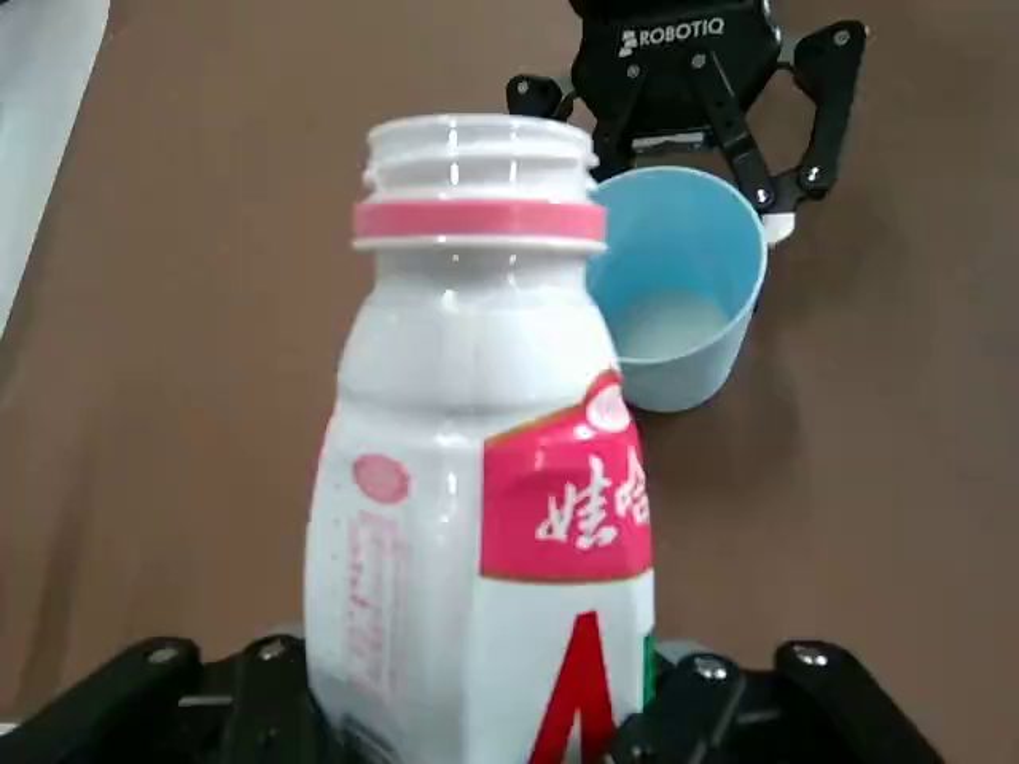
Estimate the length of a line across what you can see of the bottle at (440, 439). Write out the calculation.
Physical span ≈ 4.9 cm
Edges: (325, 439), (639, 439)
Apparent span = 639 − 325 = 314 px
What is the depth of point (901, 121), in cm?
29.2
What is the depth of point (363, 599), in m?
0.091
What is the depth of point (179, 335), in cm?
38.4
